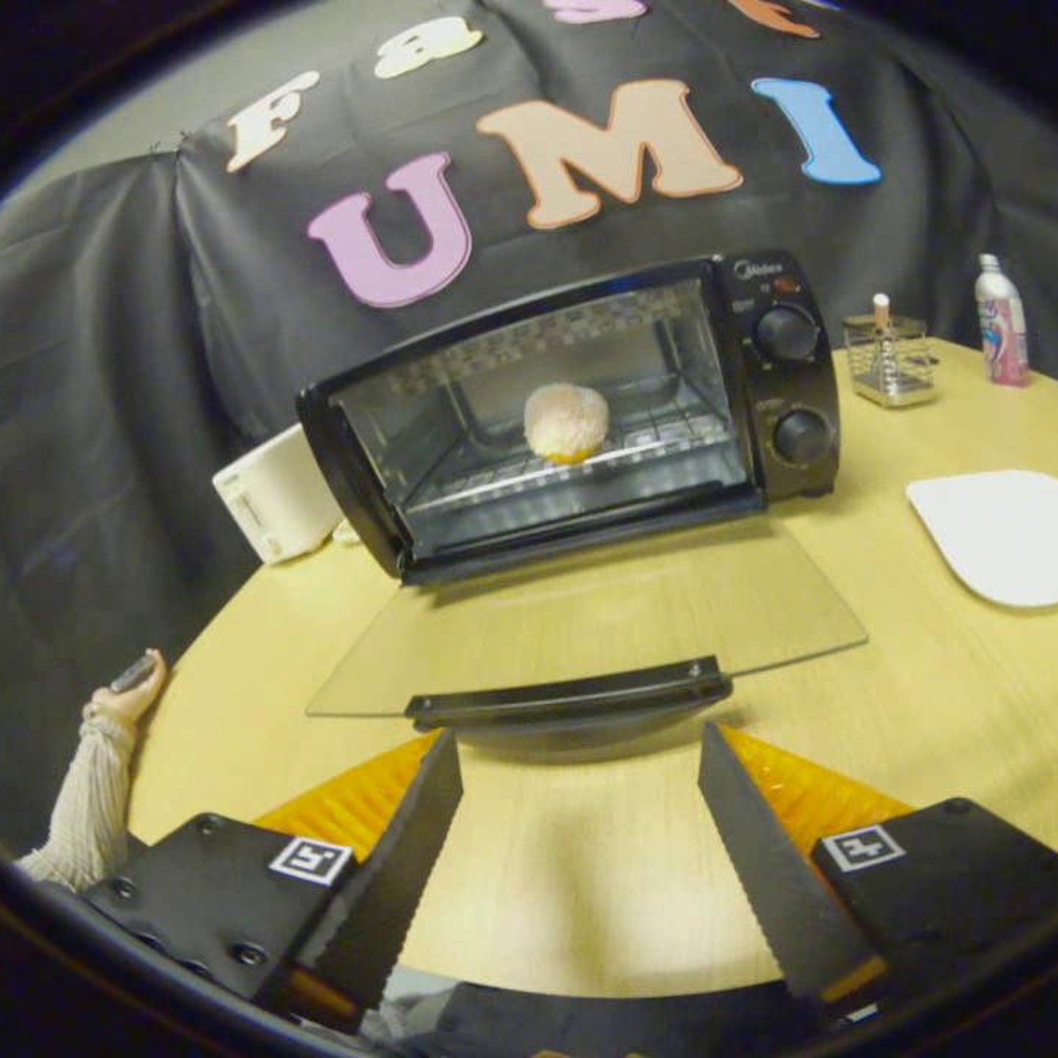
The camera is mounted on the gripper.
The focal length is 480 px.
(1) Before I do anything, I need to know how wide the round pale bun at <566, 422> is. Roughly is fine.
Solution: 6 cm
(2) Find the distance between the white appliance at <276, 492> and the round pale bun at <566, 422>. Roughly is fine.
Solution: 43 cm
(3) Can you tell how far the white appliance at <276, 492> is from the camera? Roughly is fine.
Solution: 52 cm
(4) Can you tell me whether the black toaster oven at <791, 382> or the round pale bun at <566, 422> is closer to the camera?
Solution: the black toaster oven
